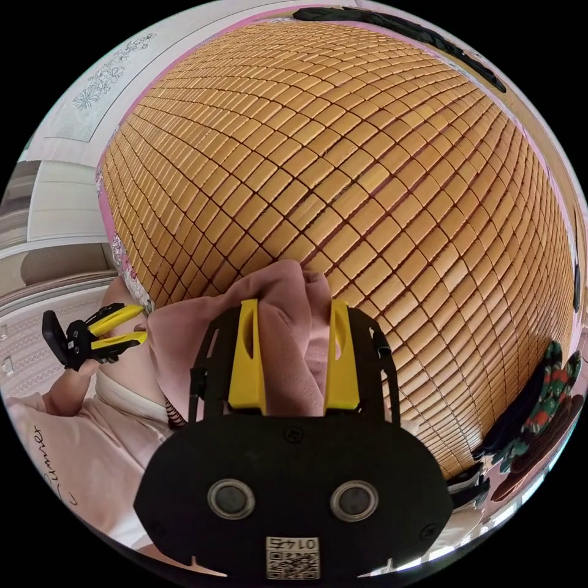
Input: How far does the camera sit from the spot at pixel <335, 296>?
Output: Around 18.5 cm.
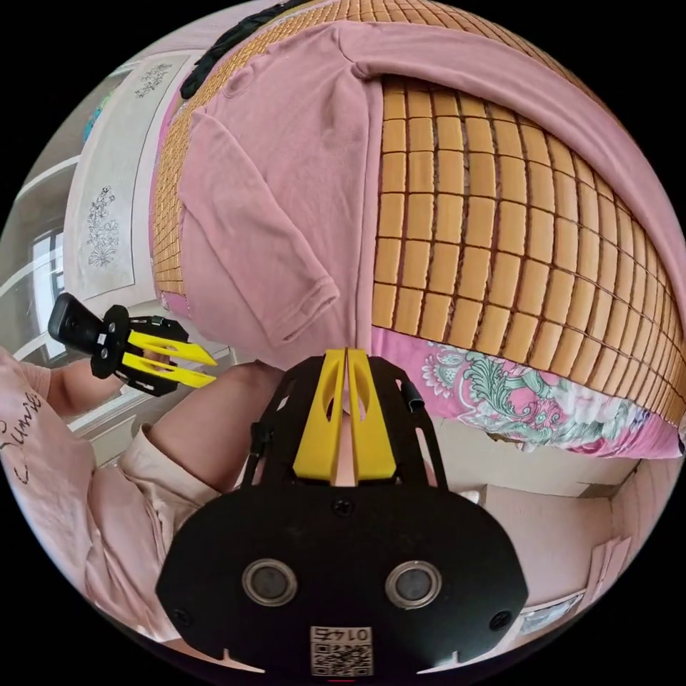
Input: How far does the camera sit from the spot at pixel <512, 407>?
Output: Around 16.9 cm.
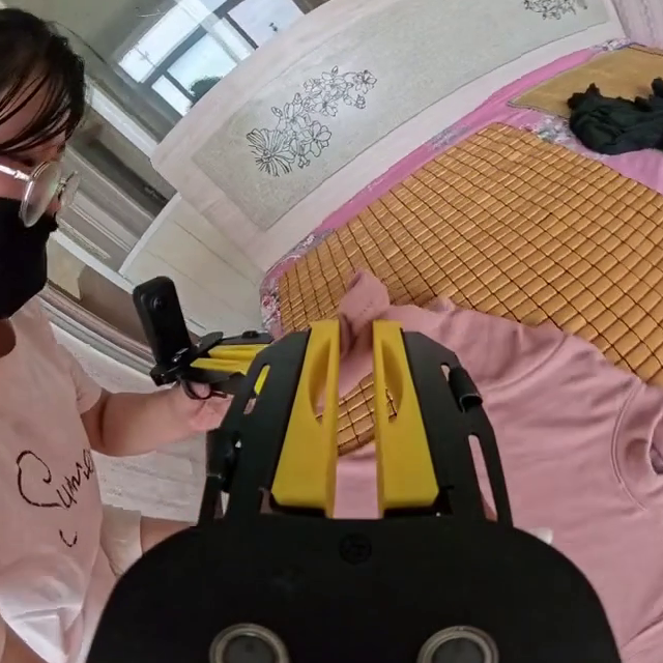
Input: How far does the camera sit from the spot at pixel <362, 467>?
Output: Around 36.9 cm.
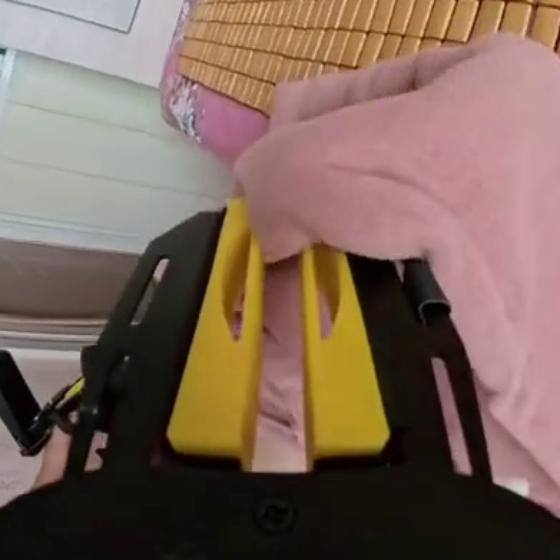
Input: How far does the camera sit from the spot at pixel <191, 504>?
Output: Around 5.2 cm.
